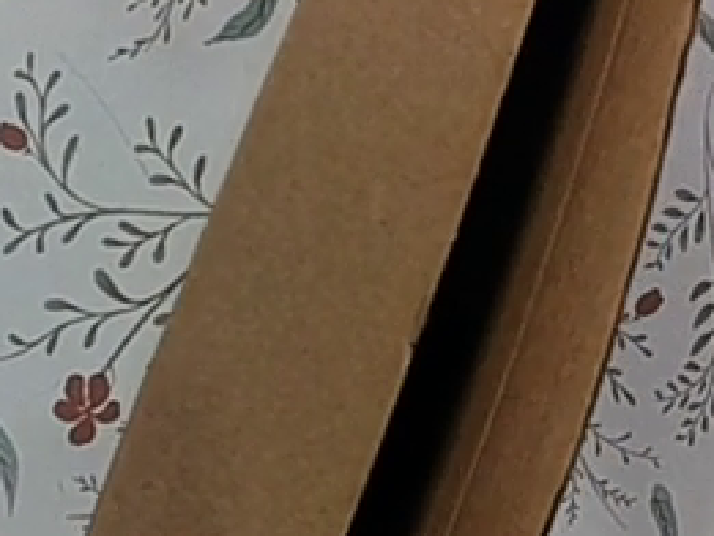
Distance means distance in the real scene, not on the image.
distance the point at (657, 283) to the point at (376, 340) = 16.7 centimeters
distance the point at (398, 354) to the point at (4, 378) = 16.0 centimeters
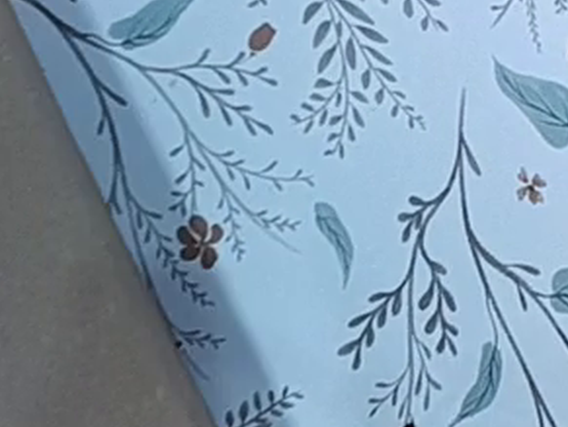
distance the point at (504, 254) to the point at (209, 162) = 9.3 centimeters
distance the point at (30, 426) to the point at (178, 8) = 12.5 centimeters
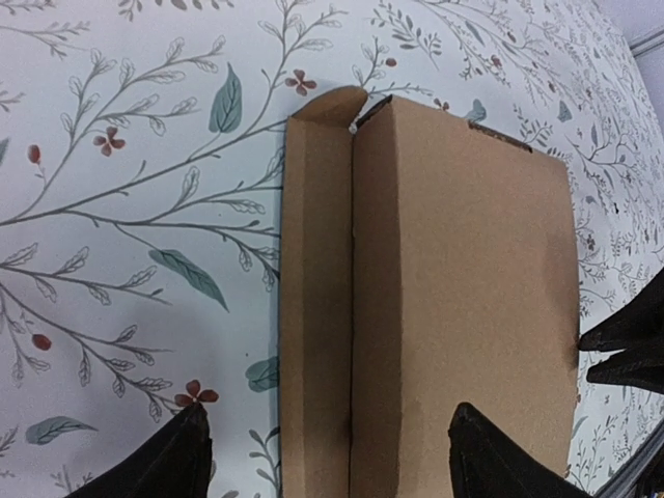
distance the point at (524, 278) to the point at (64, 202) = 19.2 centimeters
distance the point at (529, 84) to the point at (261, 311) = 25.8 centimeters
